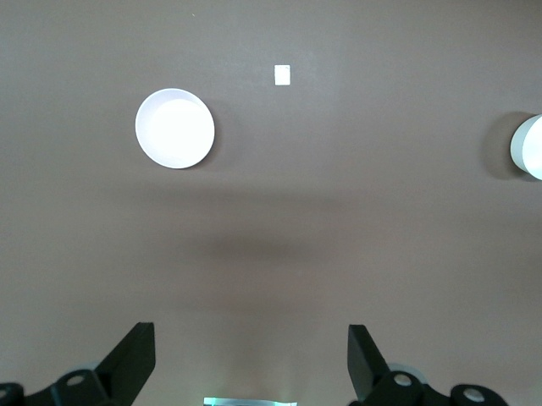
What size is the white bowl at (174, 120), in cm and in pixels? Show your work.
Real span: about 12.4 cm
Edge pixels: (174, 89), (174, 167)
Span in the image = 167 - 89 = 78 px
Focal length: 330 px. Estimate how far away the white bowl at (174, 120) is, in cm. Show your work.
Distance = focal length * real span / span in the image = 330 * 12.4 / 78 = 52.5 cm
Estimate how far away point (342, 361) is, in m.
0.675
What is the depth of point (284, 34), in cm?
51.5
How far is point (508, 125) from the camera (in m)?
0.564
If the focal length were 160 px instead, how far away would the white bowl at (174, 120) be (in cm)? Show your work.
Distance = focal length * real span / span in the image = 160 * 12.4 / 78 = 25.4 cm
